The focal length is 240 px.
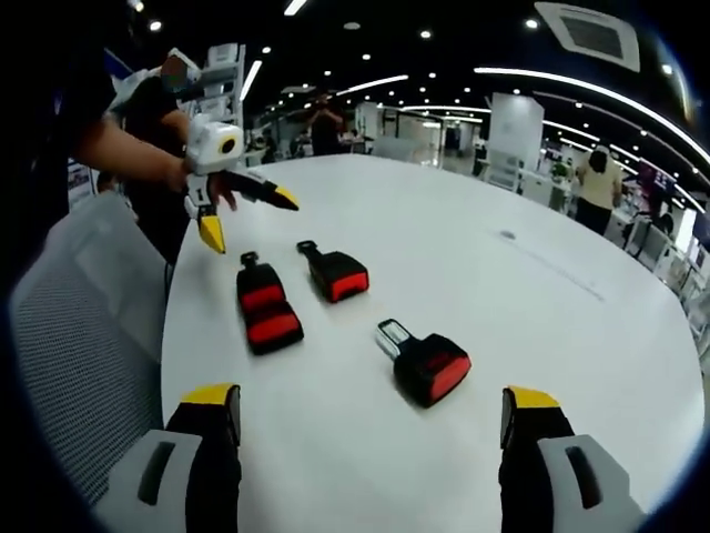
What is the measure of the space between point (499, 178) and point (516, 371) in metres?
3.315

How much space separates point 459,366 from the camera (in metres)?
0.160

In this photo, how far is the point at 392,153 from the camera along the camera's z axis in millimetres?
1488

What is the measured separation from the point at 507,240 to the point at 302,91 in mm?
6241

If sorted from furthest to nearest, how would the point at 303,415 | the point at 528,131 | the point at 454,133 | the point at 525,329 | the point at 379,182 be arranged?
the point at 454,133 > the point at 528,131 > the point at 379,182 > the point at 525,329 > the point at 303,415

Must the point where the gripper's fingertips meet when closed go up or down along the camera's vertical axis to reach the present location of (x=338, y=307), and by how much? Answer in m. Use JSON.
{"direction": "up", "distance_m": 0.028}

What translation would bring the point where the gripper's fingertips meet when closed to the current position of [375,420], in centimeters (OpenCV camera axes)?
(0.5, 4.5, 2.5)

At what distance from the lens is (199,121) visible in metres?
0.215

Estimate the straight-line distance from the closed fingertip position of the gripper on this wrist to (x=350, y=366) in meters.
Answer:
0.070

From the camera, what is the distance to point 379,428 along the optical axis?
0.145 m

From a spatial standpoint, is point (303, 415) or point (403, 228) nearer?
point (303, 415)

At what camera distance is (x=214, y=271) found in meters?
0.308

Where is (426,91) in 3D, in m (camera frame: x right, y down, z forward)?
(1.547, -4.459, 4.274)

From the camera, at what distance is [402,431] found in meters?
0.143

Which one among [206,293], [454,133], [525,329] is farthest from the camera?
[454,133]

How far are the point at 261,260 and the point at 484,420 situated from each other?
34.5 cm

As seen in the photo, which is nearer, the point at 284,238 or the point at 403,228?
the point at 284,238

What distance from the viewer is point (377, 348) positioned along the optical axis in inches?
8.24

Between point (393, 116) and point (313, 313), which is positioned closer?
point (313, 313)

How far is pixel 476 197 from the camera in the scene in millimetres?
713

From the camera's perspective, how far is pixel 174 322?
0.218 m

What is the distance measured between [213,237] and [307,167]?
1.056 m

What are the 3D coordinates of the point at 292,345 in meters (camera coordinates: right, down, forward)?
(-0.066, 0.066, 0.208)

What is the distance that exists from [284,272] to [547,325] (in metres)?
0.355

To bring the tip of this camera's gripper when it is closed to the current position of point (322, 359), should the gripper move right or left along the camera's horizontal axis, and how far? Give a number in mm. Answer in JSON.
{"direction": "left", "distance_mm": 40}

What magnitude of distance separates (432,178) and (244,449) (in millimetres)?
1029

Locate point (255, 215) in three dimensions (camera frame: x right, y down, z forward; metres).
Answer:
(-0.250, -0.140, 0.500)
